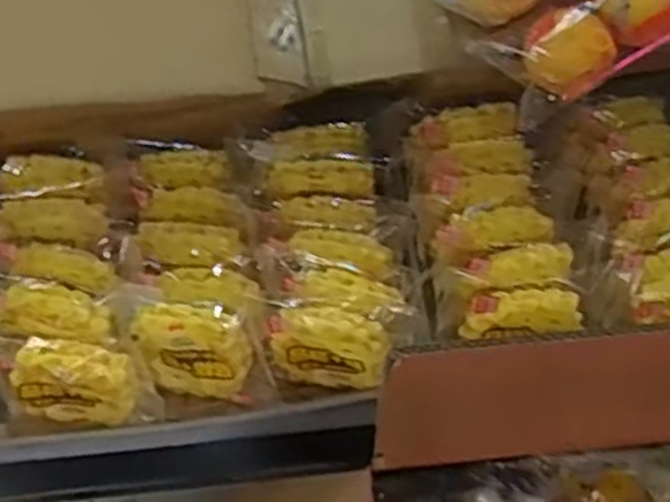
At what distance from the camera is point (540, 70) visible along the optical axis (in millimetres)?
479

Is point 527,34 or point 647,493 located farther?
point 647,493

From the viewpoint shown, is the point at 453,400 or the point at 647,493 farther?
the point at 647,493

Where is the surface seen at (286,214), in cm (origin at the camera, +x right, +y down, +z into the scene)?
(-3.4, -2.6, 58.1)

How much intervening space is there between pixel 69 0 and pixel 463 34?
0.241 metres

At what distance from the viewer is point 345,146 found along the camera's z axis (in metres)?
0.592

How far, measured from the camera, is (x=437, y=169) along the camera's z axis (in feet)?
1.894

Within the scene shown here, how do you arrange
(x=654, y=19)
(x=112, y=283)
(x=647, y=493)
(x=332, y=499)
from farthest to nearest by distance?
(x=647, y=493) → (x=332, y=499) → (x=112, y=283) → (x=654, y=19)

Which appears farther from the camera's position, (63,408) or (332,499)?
(332,499)

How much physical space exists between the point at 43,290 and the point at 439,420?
26.9 centimetres

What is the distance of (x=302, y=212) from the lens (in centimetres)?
57.9

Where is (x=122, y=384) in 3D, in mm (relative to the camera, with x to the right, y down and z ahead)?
(-137, 86, 535)

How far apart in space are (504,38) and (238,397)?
0.954 ft

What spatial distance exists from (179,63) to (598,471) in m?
0.542

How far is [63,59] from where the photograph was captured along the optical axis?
517mm

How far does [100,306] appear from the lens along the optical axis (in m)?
0.544

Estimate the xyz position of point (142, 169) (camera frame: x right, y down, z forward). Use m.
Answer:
(-0.135, -0.057, 0.586)

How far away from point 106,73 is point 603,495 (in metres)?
0.568

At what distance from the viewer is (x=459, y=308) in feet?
1.822

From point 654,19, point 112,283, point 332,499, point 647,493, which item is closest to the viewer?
point 654,19

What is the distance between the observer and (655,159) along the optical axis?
0.599 metres

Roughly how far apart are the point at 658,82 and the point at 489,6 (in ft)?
0.637

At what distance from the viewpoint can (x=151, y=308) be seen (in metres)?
0.547
